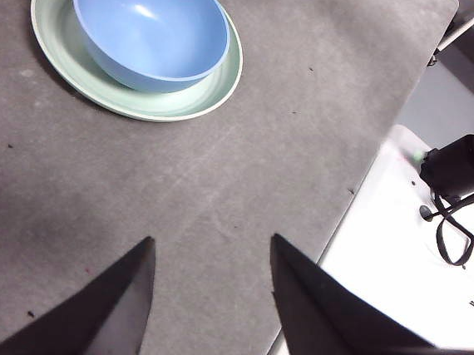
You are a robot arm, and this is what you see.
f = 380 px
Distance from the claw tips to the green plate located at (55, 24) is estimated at 29.5 cm.
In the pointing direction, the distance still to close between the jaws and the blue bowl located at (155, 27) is 30.9 cm.
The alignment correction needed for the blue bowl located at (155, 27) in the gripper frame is 6.2 cm left and 5.9 cm up.
